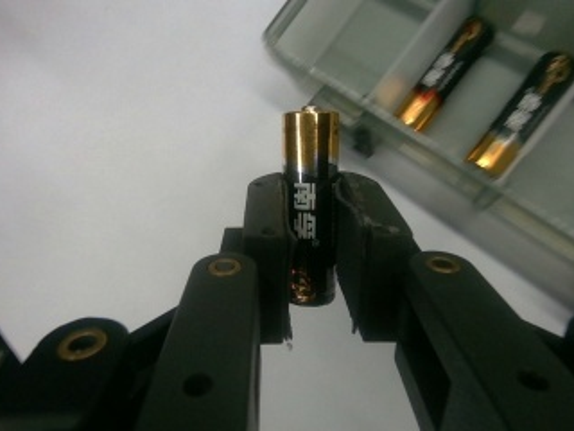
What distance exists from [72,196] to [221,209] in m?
0.094

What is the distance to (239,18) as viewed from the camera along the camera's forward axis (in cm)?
19.8

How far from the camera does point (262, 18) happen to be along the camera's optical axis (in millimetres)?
194

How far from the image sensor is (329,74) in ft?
0.583

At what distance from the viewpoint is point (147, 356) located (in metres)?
0.065

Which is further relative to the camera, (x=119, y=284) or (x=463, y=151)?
(x=119, y=284)

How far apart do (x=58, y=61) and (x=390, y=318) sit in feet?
0.819

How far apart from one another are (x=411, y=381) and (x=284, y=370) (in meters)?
0.104

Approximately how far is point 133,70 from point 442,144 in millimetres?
166

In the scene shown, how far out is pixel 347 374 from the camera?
160 millimetres

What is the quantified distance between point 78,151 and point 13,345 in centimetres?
11.4

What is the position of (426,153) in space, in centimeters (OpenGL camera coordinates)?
(4.5, 2.0, -12.8)

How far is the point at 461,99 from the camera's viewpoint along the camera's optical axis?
0.526 ft

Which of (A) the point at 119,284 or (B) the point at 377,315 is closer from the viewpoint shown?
(B) the point at 377,315

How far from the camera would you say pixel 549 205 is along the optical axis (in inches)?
5.77

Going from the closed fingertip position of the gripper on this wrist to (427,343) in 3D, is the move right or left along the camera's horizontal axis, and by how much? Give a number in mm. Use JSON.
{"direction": "right", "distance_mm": 19}

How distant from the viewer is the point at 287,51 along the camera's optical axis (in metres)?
0.185

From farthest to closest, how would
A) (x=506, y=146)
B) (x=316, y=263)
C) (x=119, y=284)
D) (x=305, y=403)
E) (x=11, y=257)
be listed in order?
(x=11, y=257) > (x=119, y=284) > (x=305, y=403) > (x=506, y=146) > (x=316, y=263)

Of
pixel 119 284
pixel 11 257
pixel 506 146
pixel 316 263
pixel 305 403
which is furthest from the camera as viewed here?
pixel 11 257

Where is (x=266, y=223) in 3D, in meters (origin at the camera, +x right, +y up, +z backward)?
(-0.004, -0.002, -0.079)

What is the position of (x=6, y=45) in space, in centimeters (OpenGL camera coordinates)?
(-18.4, 11.1, -25.0)

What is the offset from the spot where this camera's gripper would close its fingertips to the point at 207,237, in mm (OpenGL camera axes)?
(-45, -4, -74)

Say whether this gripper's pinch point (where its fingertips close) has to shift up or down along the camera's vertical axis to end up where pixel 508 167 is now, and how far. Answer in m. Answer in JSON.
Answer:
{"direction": "up", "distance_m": 0.022}

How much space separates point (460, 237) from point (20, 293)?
23.1 centimetres

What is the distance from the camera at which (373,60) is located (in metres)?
0.173

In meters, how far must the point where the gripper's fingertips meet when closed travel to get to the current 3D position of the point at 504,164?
0.083

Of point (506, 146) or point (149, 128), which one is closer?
point (506, 146)
